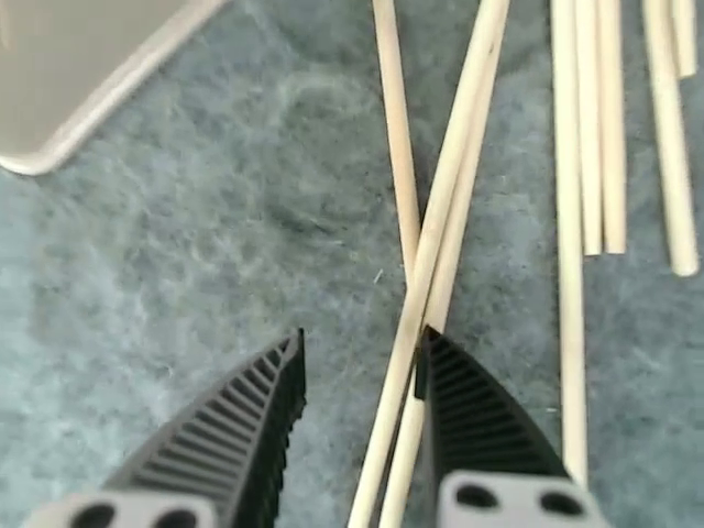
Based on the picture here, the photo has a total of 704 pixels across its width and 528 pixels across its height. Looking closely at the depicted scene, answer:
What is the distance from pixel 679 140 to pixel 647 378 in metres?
0.07

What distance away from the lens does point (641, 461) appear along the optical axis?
0.508ft

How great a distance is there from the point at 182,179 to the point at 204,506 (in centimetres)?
10.5

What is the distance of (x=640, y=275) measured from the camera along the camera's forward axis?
0.14 m

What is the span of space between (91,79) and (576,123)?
14.1 cm

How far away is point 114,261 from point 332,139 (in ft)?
0.26

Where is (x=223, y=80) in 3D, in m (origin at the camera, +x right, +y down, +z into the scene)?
(-0.035, -0.053, 0.148)

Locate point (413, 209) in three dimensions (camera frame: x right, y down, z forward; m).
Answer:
(0.021, -0.015, 0.150)

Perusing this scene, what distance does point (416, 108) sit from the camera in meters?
0.15

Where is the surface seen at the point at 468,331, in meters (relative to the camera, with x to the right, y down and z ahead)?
(0.039, 0.022, 0.157)

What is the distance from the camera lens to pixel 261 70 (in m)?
0.15

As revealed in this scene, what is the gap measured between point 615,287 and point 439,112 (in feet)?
0.24

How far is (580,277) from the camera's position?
5.74 inches

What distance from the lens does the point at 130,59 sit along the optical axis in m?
0.15

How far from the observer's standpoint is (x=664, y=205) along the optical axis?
14.2 centimetres

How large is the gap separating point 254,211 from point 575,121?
9.7 cm

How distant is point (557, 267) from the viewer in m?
0.15

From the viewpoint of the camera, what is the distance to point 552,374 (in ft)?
0.52
